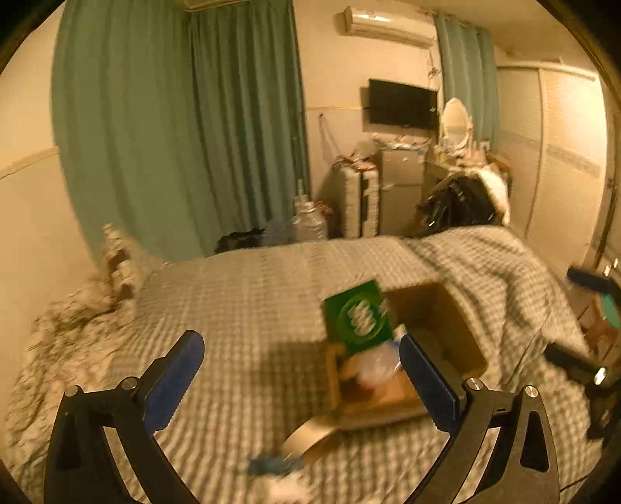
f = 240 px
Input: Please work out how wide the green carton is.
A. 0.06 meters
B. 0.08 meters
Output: B.
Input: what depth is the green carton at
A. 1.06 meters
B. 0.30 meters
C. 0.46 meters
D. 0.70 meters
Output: B.
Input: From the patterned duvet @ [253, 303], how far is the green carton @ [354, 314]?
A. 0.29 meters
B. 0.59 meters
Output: A.
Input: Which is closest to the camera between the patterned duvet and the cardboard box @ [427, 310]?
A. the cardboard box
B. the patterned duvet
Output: A.
